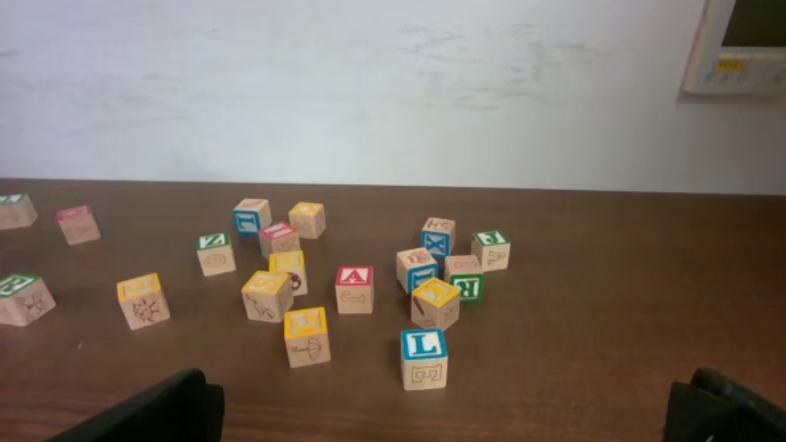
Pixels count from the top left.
> From the wrist camera view, how far is the yellow block at column 306, row 323 from the fingertips?
A: 37.1 cm
B: 24.4 cm
B
> Approach-axis distance from fingertips to the cube at column 28, row 300, please.
A: 23.2 cm
B: 6.4 cm
C: 12.2 cm
A
> Which side would I find the cube at column 28, row 300 on relative to my fingers, left or right?
A: left
B: right
A
